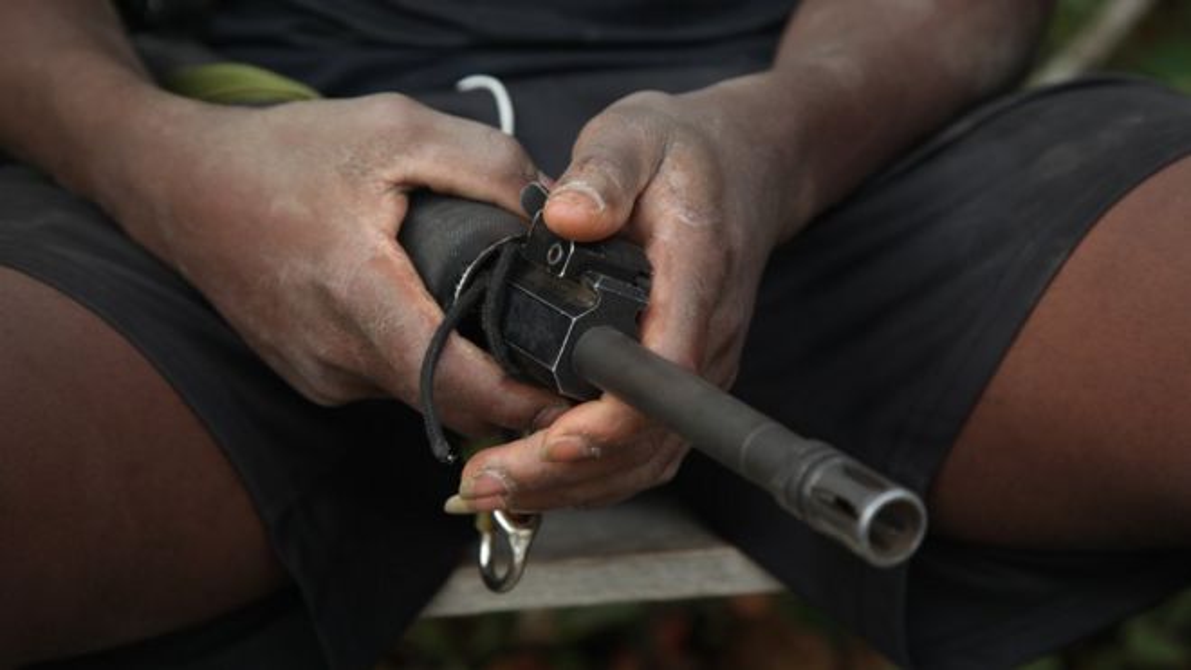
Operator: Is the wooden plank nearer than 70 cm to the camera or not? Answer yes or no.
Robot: no
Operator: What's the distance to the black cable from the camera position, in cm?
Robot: 83.4 cm
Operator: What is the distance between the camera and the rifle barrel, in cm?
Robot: 71.4 cm
